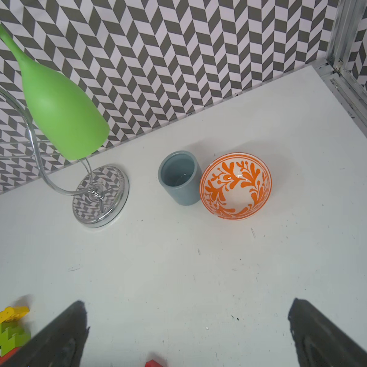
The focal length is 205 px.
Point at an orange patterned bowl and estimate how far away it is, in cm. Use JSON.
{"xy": [234, 185], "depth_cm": 35.3}
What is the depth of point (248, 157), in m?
0.328
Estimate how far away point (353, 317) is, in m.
0.250
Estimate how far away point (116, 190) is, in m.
0.468
